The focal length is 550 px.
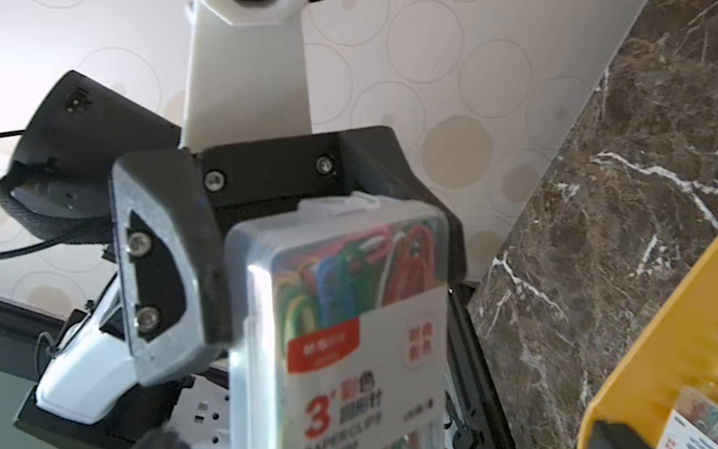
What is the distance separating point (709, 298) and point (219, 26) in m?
0.370

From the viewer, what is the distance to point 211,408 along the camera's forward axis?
53.2 cm

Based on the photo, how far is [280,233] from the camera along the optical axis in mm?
119

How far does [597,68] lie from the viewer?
72.0 centimetres

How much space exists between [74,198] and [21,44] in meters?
0.548

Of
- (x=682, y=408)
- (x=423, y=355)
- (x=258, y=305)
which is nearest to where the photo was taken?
(x=258, y=305)

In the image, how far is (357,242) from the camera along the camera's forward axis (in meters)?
0.120

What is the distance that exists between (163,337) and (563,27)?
68.2 cm

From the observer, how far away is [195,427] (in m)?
0.526

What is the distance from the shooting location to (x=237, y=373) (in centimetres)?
12.7

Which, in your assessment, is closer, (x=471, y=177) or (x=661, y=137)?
(x=661, y=137)

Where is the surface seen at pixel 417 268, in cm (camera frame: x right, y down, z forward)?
(1.4, 0.9, 13.1)

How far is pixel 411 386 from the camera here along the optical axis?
135mm

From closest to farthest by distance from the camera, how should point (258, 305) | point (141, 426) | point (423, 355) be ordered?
point (258, 305) → point (423, 355) → point (141, 426)

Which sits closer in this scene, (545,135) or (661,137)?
(661,137)

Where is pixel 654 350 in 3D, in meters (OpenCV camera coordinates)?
(0.217, 0.083, 0.403)

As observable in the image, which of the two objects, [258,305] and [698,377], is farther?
[698,377]

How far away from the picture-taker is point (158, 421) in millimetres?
523

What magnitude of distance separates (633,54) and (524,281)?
0.943ft

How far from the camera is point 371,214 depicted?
12.9 cm

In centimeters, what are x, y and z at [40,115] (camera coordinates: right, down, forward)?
(-13.7, -4.5, 23.9)

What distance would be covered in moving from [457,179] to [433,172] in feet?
0.122

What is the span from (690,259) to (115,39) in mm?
669
